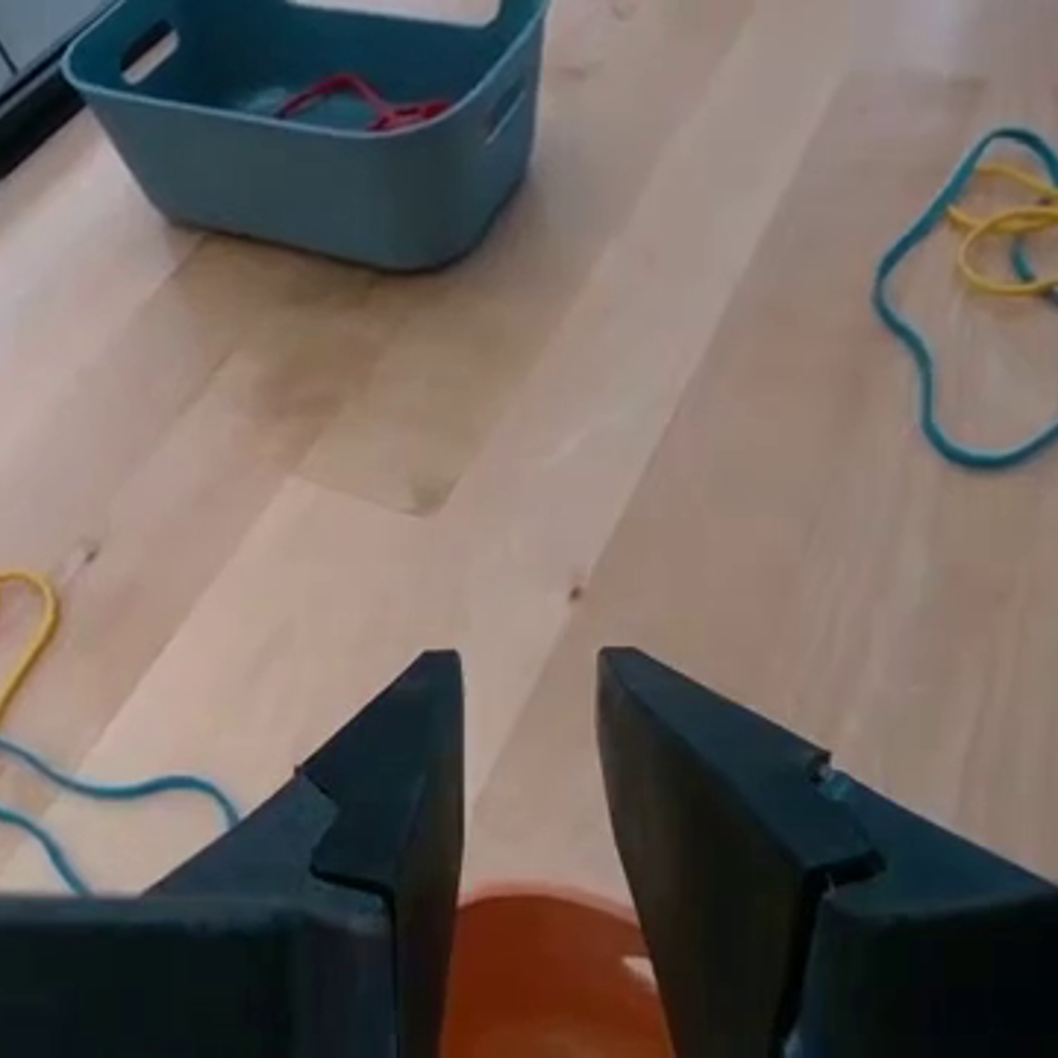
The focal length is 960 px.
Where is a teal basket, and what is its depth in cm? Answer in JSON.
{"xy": [186, 69], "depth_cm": 36.9}
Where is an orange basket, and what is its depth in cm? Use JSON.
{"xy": [553, 985], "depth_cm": 17.2}
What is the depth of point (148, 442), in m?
0.296
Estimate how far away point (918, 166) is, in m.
0.320
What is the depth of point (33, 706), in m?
0.247
